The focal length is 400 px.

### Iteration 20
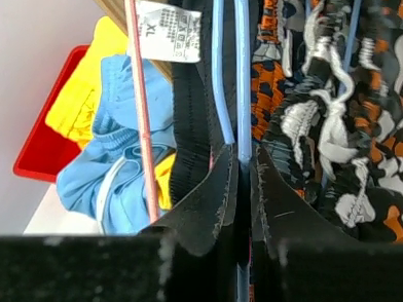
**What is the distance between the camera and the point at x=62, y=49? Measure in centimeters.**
83.1 cm

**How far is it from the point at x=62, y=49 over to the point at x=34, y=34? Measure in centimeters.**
6.4 cm


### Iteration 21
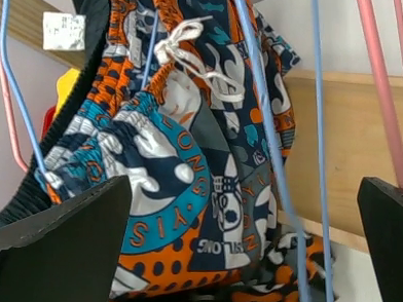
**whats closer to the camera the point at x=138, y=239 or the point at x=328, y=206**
The point at x=138, y=239

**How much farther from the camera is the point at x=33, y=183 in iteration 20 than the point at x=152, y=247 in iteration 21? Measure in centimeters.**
54.3 cm

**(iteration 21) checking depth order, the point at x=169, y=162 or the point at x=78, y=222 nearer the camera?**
The point at x=78, y=222

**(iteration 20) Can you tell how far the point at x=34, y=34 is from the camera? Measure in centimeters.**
77.9 cm

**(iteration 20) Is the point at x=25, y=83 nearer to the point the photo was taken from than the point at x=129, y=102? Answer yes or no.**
No

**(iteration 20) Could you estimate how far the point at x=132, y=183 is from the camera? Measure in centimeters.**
54.9 cm

